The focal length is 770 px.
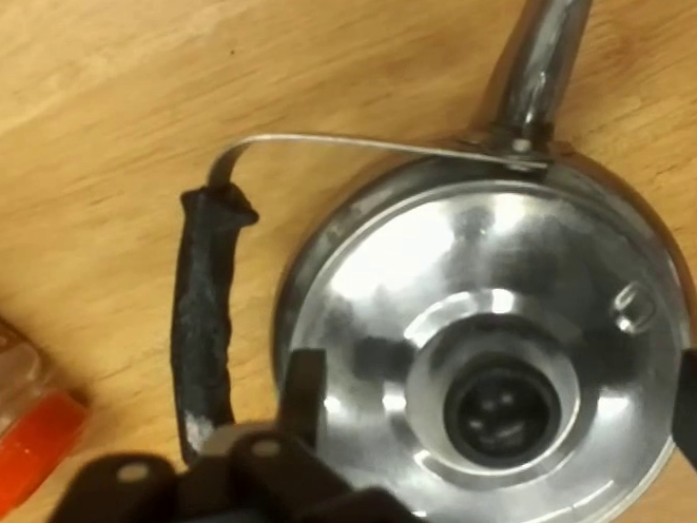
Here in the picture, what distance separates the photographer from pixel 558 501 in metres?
0.17

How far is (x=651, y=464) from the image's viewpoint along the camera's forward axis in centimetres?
16.8

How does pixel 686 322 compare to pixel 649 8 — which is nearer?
pixel 686 322

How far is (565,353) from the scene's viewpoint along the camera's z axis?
0.16 meters

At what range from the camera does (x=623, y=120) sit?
0.756 ft

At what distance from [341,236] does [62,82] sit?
12.6 centimetres

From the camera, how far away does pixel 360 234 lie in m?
0.16

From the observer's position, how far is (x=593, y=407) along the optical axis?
16.1cm

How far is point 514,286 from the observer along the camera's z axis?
15.8cm

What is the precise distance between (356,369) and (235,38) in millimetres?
121

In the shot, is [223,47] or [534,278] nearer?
[534,278]

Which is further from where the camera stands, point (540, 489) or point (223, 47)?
point (223, 47)

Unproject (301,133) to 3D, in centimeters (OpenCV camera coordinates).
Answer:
(-1.4, -3.9, 23.9)

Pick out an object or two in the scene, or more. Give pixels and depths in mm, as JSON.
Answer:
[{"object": "black handle", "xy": [205, 323], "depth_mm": 187}]

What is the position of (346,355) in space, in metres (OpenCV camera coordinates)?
(0.000, 0.020, 0.163)

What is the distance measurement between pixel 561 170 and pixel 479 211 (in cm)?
2.2

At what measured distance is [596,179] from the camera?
0.540 feet

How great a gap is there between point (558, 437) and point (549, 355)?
0.02 m
